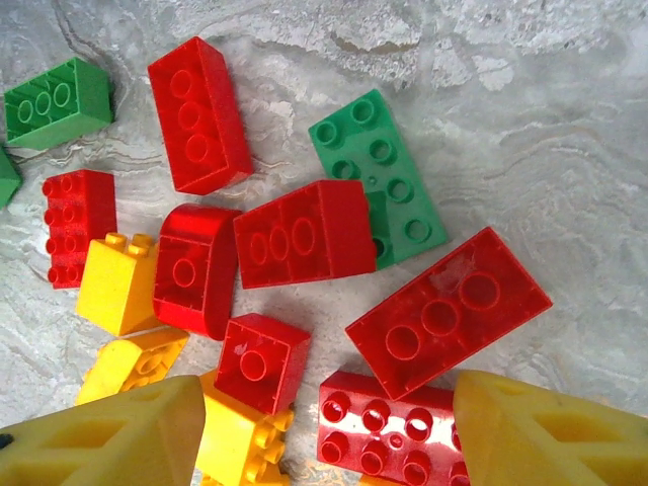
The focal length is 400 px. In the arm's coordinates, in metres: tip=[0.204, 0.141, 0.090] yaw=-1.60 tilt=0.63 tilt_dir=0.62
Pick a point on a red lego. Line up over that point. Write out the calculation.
Red lego: at (210, 159)
Where the gripper would land: (391, 346)
Offset right in the picture ≈ -0.077 m
Offset up in the picture ≈ 0.078 m
Picture right, in the arm's axes = (cos(yaw), sin(yaw)) = (cos(-1.60), sin(-1.60)) = (-0.029, -1.000)
Picture up, in the arm's axes = (-sin(yaw), cos(yaw)) = (1.000, -0.029)
Move = offset right × picture right + offset up × picture up = -0.077 × (-0.029, -1.000) + 0.078 × (1.000, -0.029) = (0.080, 0.075) m
Goal = tip + move = (0.204, 0.141) + (0.080, 0.075) = (0.284, 0.216) m
Distance to move = √(0.080² + 0.075²) = 0.110 m
Lined up to begin with (within 0.02 m)? 0.110 ≥ 0.02, so no
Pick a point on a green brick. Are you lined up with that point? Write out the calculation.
Green brick: at (358, 144)
Where the gripper would land: (391, 346)
Offset right in the picture ≈ -0.010 m
Offset up in the picture ≈ 0.076 m
Picture right, in the arm's axes = (cos(yaw), sin(yaw)) = (cos(-1.60), sin(-1.60)) = (-0.029, -1.000)
Picture up, in the arm's axes = (-sin(yaw), cos(yaw)) = (1.000, -0.029)
Move = offset right × picture right + offset up × picture up = -0.010 × (-0.029, -1.000) + 0.076 × (1.000, -0.029) = (0.076, 0.008) m
Goal = tip + move = (0.204, 0.141) + (0.076, 0.008) = (0.280, 0.149) m
Distance to move = √(0.076² + 0.008²) = 0.076 m
Lined up (within 0.02 m)? 0.076 ≥ 0.02, so no
